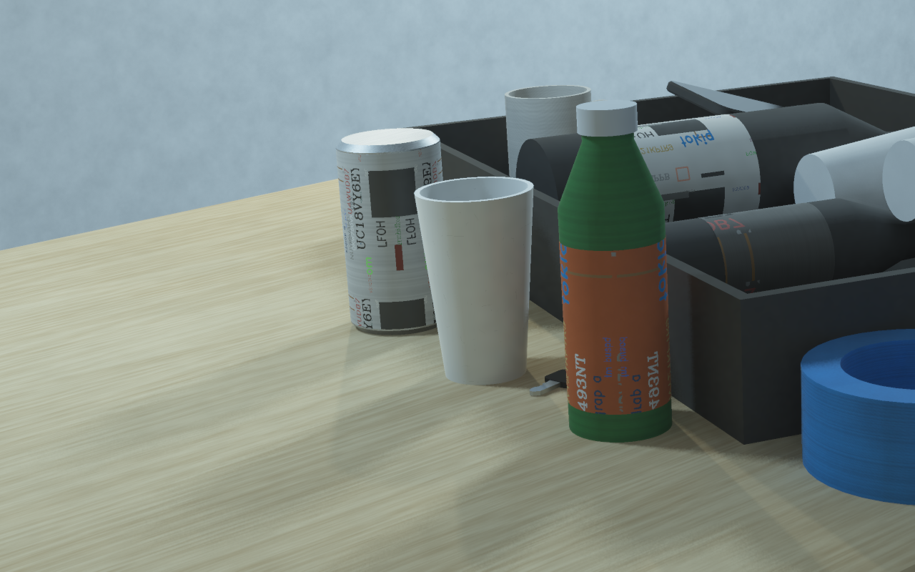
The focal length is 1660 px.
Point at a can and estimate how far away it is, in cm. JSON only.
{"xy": [387, 227], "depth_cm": 102.9}
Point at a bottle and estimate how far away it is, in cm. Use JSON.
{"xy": [614, 283], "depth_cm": 81.8}
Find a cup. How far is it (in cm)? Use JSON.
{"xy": [479, 274], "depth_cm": 92.0}
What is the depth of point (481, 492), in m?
0.79
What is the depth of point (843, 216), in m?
1.04
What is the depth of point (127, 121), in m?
3.26
